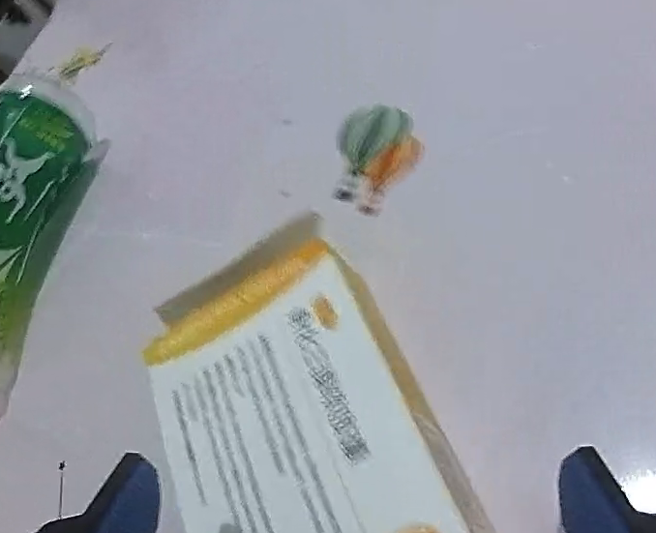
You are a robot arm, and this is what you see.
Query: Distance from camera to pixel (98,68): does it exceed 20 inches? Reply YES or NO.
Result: NO
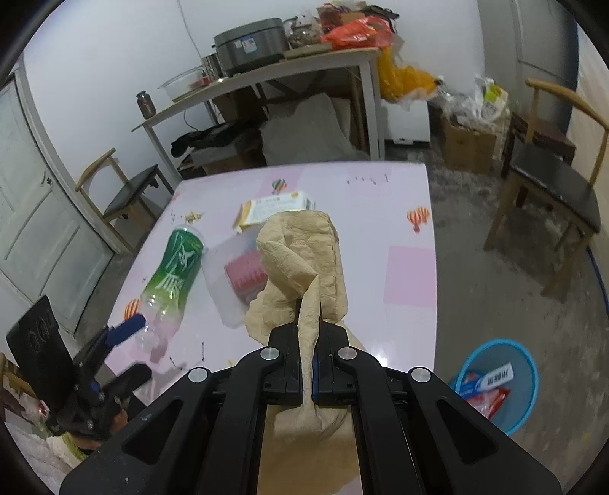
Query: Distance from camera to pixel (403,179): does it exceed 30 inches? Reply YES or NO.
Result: NO
